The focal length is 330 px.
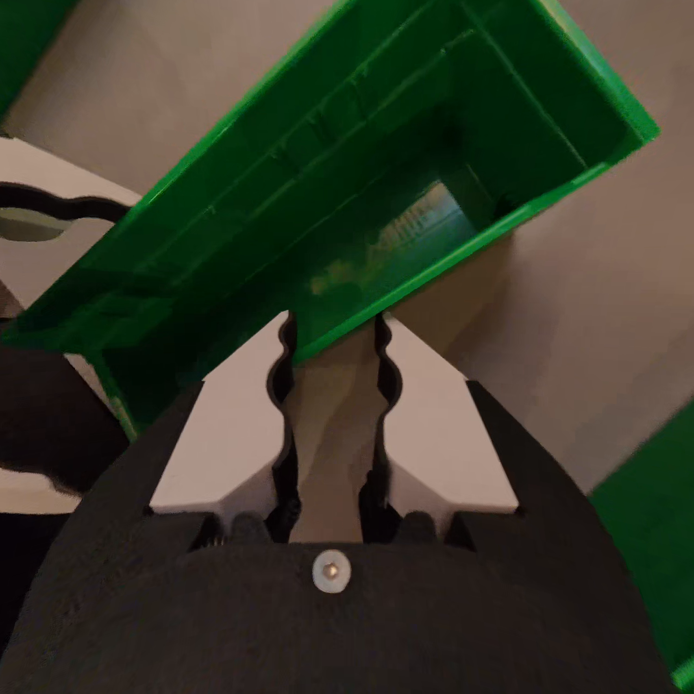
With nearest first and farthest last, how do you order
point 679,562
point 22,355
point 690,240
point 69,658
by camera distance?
point 69,658 → point 679,562 → point 690,240 → point 22,355

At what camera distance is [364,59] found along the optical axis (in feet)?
0.415

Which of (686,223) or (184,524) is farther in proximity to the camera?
(686,223)

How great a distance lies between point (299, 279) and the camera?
22.9 centimetres

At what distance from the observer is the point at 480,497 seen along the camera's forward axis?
0.065m

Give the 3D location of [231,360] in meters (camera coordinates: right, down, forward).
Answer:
(-0.036, 0.004, 0.099)

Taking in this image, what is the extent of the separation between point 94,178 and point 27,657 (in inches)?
6.40

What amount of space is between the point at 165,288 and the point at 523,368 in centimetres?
22.1

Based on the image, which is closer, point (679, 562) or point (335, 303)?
point (679, 562)

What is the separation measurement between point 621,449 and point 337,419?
0.165m

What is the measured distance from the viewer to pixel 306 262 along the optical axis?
0.226m

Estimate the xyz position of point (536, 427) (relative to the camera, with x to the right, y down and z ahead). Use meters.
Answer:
(0.111, 0.048, 0.200)

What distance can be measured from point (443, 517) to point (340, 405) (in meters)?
0.169

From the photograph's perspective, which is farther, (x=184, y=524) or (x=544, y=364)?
(x=544, y=364)

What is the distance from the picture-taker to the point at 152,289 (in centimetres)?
19.1

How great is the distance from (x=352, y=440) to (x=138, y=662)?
0.194 meters

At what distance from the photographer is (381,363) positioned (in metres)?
0.107

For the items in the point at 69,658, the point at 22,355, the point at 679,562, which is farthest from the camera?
the point at 22,355

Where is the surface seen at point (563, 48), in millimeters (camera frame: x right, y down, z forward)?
(64, -89, 100)

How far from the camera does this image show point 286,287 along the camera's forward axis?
0.232 metres

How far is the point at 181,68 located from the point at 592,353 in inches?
14.06

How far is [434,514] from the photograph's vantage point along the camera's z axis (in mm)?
65

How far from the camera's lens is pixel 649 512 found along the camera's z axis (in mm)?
148
